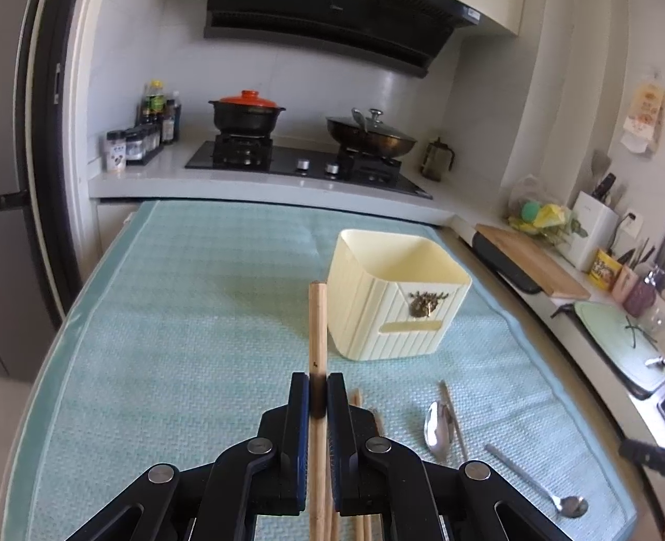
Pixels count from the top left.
how far away is the cream utensil holder at (395, 303) from the camera in this shot
Reply in plain English. Answer: I'd say 35.0 centimetres.
At what distance from the camera does the spot at pixel (530, 312) appear? Reply in plain English. Answer: Around 62.2 centimetres.
Say the depth of the spot at pixel (414, 184). Reply in plain English. Answer: 107.3 centimetres.
